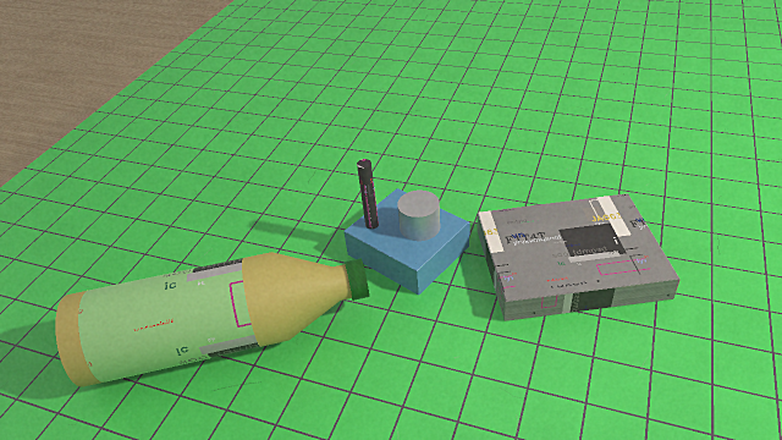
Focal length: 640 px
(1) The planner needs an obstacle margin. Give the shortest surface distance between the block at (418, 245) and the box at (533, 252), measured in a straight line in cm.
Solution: Roughly 1.0 cm
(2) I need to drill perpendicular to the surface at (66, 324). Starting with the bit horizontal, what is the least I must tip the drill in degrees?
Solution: Roughly 67°
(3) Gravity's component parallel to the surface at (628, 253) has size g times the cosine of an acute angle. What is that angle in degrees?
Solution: Roughly 90°
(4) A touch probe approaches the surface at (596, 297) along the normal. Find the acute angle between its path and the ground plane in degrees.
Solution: Roughly 0°
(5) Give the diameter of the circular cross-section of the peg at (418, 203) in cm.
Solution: Roughly 3.3 cm
